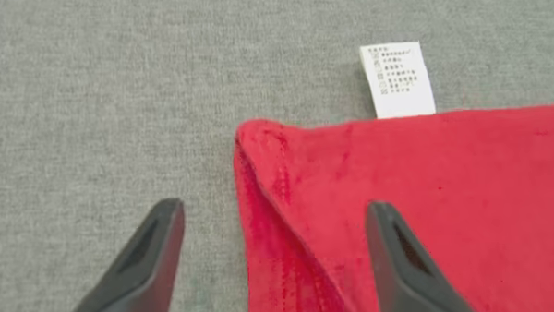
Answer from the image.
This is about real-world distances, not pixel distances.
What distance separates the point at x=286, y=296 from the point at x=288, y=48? around 10.6 centimetres
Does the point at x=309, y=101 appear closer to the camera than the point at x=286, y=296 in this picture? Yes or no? no
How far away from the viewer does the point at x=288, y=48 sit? around 19.7 centimetres
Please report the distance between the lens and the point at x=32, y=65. around 18.0 centimetres
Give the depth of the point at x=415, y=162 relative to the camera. around 17.5 centimetres
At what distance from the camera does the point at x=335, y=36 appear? around 20.4 centimetres
